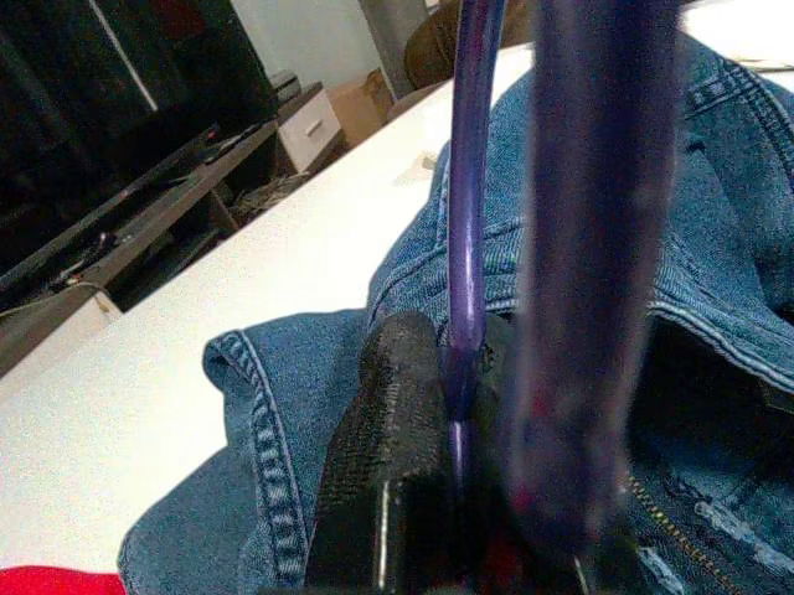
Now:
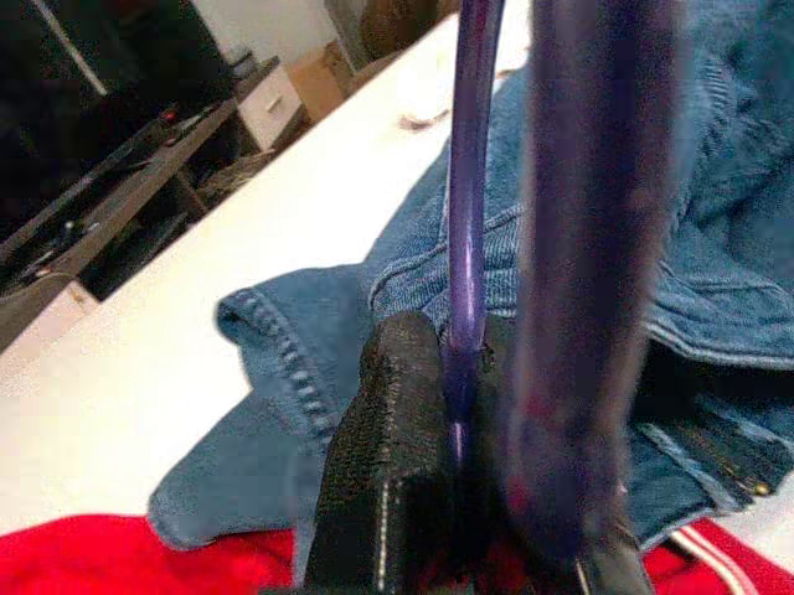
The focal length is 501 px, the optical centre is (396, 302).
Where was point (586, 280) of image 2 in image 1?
on the gripper
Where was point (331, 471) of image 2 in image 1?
on the gripper
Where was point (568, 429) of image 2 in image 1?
on the gripper
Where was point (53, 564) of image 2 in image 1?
out of view
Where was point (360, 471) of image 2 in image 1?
on the gripper
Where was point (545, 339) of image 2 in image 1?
on the gripper
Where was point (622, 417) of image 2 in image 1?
on the gripper
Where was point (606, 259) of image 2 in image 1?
on the gripper
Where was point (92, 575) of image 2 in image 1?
out of view
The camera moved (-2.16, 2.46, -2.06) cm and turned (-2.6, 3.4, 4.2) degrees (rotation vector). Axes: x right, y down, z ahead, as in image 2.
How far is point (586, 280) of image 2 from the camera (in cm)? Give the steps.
In image 1: it moves with the camera, so can't triangulate
Depth by eye ≈ 5.9 cm
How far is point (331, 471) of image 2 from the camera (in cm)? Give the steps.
In image 1: it moves with the camera, so can't triangulate
Depth by eye ≈ 6.2 cm
